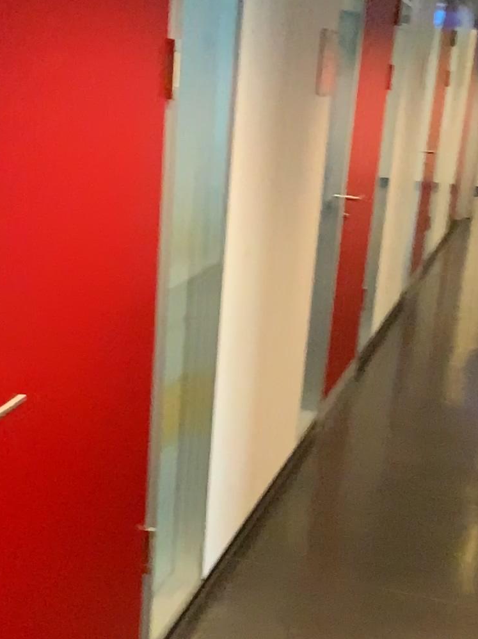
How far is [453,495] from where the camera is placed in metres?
4.03

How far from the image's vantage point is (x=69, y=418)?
6.36ft

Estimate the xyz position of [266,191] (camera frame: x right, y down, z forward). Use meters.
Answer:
(0.08, -0.38, 3.13)

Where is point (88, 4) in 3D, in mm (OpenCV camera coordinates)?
(-255, -531, 1776)

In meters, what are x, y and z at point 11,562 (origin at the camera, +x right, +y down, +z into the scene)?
(-0.40, 0.43, 1.77)

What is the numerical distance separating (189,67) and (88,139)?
22.7 inches

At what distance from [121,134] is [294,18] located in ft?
4.55

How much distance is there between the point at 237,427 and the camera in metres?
3.20

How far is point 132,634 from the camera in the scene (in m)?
2.46

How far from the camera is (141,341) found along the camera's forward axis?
7.40ft

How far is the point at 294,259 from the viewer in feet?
11.8

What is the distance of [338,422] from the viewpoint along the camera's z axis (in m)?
4.75

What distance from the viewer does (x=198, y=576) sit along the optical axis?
311 centimetres

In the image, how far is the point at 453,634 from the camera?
301cm
